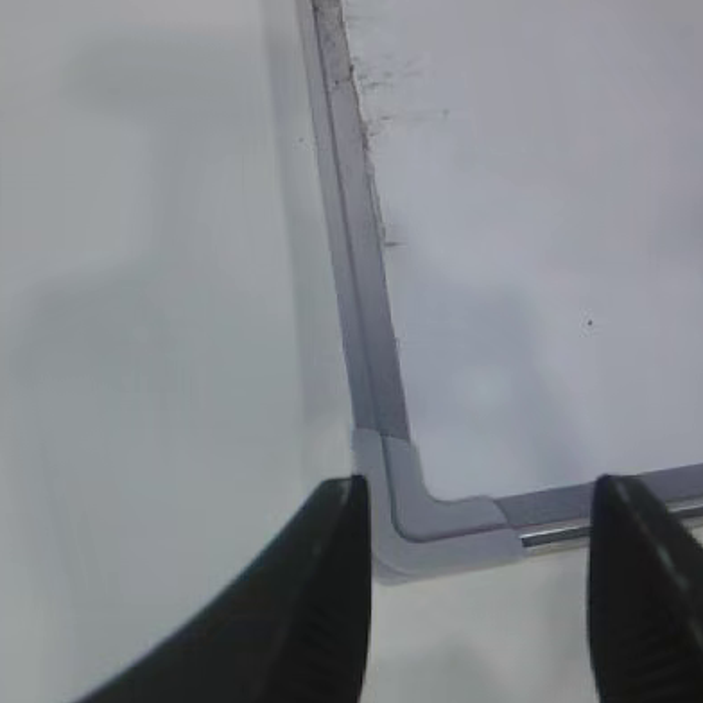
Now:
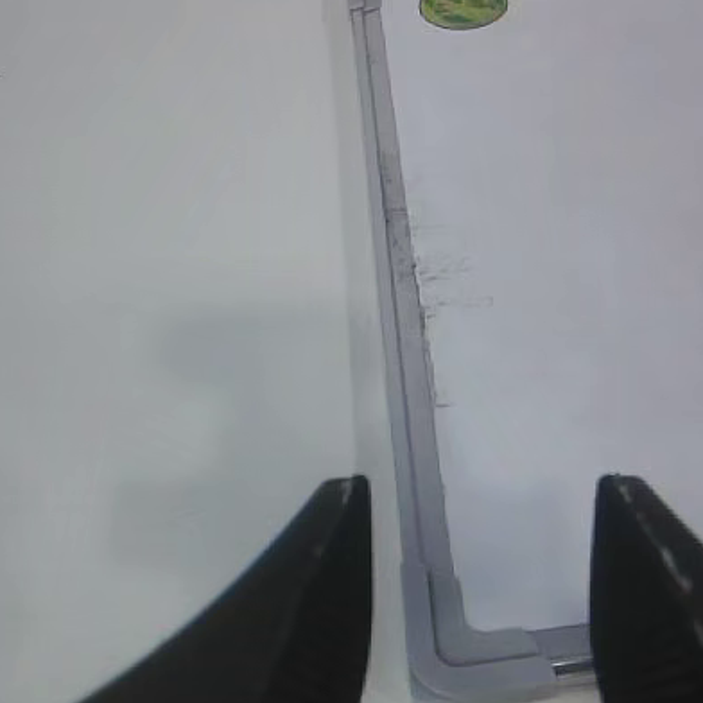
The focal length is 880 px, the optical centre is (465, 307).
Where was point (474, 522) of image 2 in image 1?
[432, 381]
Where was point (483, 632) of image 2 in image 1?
[444, 501]
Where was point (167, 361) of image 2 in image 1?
[60, 190]
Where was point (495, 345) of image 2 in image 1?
[451, 170]
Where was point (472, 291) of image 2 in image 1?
[422, 102]
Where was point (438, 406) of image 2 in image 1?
[387, 245]
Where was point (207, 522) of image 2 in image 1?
[128, 384]
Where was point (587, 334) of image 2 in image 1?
[556, 156]
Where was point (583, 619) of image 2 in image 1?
[552, 484]
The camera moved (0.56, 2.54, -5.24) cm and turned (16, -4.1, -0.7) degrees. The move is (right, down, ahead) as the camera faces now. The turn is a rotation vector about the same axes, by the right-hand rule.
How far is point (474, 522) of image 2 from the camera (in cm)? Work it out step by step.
Match in image 1: (432, 381)
Lens distortion: small
Without the rotation = (432, 381) rotated by (-16, 4.1, 0.7) degrees = (493, 641)
Parallax in y = 641 − 522 = 119 px
Pixels from centre = 641 − 307 = 334 px
Depth = (focal length × move down − pixels from centre × move ahead) / parallax = (880 × 2.54 − 334 × (-5.24)) / 119 = (2235.2 − (-1750.16)) / 119 = 3985.36 / 119 = 33.5 cm
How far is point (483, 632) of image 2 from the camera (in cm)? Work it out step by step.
Match in image 1: (444, 501)
Lens distortion: small
Without the rotation = (444, 501) rotated by (-16, 4.1, 0.7) degrees = (504, 784)
Parallax in y = 784 − 632 = 152 px
Pixels from centre = 784 − 307 = 477 px
Depth = (focal length × move down − pixels from centre × move ahead) / parallax = (880 × 2.54 − 477 × (-5.24)) / 152 = (2235.2 − (-2499.48)) / 152 = 4734.68 / 152 = 31.1 cm
